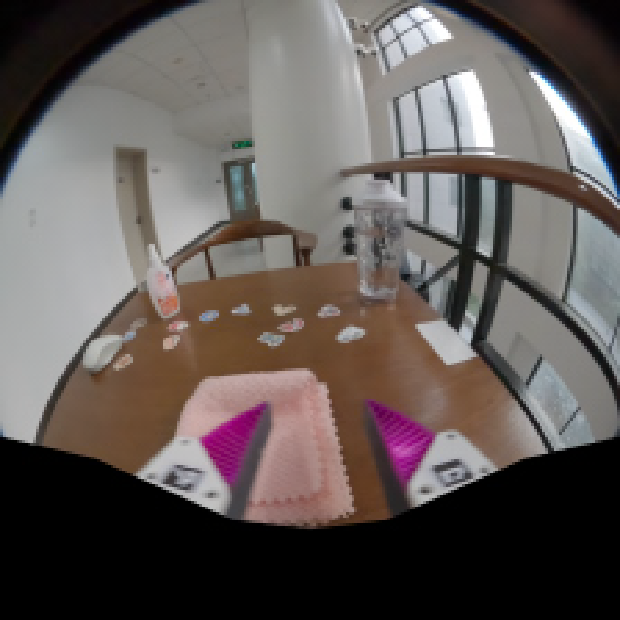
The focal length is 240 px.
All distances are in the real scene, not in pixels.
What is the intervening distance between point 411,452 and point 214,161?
8142 millimetres

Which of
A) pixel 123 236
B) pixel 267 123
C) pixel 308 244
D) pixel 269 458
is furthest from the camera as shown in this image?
pixel 123 236

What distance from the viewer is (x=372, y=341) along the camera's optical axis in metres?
0.325

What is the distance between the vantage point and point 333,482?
148 millimetres

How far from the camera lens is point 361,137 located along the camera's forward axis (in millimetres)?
1250

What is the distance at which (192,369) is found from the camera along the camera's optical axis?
297 millimetres

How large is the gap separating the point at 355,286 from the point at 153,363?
39.8 cm

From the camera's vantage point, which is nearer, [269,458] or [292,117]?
[269,458]

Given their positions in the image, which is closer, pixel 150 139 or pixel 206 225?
pixel 150 139

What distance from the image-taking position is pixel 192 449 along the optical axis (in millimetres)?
85

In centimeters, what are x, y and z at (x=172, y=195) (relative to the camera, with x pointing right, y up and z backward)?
(-260.3, 216.0, -365.9)

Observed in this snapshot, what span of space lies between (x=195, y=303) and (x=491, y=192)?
4019 millimetres

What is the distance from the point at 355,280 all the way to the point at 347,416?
334mm

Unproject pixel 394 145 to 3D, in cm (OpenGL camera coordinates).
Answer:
(216.1, 422.8, -490.0)

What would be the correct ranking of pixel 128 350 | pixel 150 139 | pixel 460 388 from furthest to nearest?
1. pixel 150 139
2. pixel 128 350
3. pixel 460 388

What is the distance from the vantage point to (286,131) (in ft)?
3.940

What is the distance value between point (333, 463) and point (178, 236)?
479.2 cm

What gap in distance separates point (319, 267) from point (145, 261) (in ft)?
11.905

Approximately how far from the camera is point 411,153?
4.655 meters

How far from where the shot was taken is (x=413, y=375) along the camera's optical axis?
262 mm

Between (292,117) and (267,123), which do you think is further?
(267,123)

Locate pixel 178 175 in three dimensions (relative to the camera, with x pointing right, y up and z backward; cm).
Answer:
(-269.0, 272.1, -382.2)

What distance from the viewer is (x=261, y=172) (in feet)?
4.816
